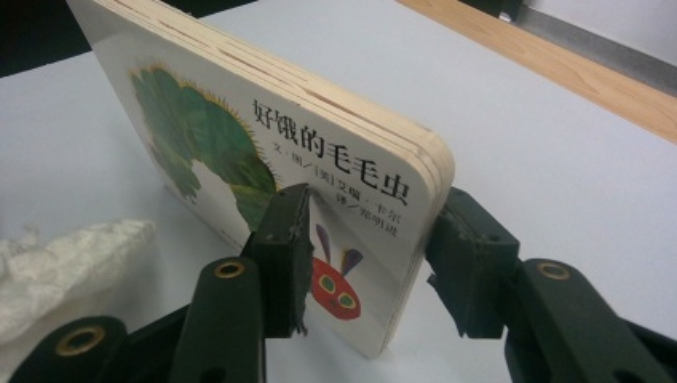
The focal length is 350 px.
(1) Can you measure the surface at (374, 115) to the surface at (550, 99)?
Solution: About 0.284m
(2) Relative to the camera, is the surface at (195, 157) nearer than the surface at (200, 55)? Yes or no?
Solution: No
(3) how far past the surface at (374, 115) is the surface at (550, 99), depth-wise
Solution: About 0.218m
(4) Camera distance of the surface at (508, 254)?
Solution: About 0.069m
(5) Verify: the surface at (24, 59) has smaller depth from the camera than the surface at (644, 147). Yes or no?
Solution: No
(6) What's the spatial distance between the surface at (24, 59) and the surface at (644, 147)?
Solution: About 0.565m
